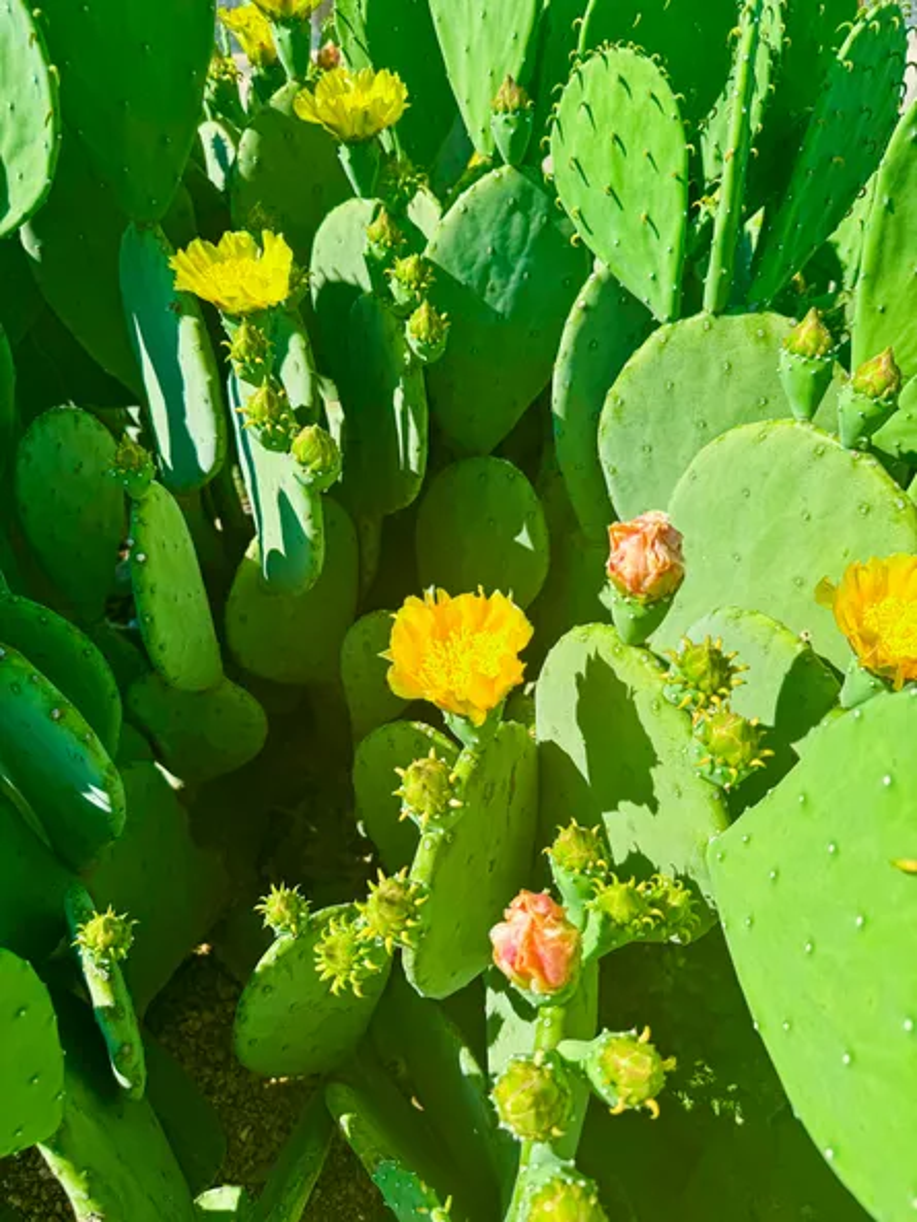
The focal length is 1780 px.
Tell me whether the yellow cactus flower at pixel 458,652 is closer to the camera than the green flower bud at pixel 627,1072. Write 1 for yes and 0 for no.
0

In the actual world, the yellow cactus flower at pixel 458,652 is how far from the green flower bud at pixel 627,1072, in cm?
Roughly 24.0 cm.

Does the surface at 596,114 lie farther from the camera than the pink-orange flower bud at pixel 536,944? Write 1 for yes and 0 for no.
1

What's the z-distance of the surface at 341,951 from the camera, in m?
0.889 m from the camera.

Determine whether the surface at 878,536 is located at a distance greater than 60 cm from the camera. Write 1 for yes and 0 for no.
1

